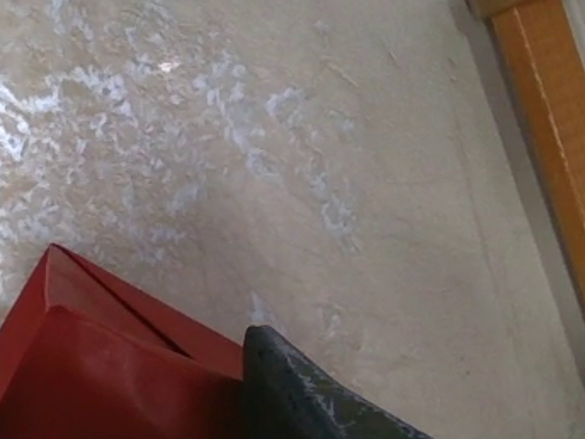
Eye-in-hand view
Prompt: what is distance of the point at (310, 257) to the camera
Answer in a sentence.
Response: It's about 9.0in away.

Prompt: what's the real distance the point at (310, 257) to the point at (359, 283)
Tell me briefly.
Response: About 0.7in.

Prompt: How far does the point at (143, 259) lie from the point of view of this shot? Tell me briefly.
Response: 8.3in, roughly.

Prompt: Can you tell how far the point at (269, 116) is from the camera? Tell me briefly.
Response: Estimated at 8.8in.

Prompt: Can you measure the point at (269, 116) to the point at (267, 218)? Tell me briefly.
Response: Estimated: 1.2in.

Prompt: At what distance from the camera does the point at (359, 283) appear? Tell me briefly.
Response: 9.3in.

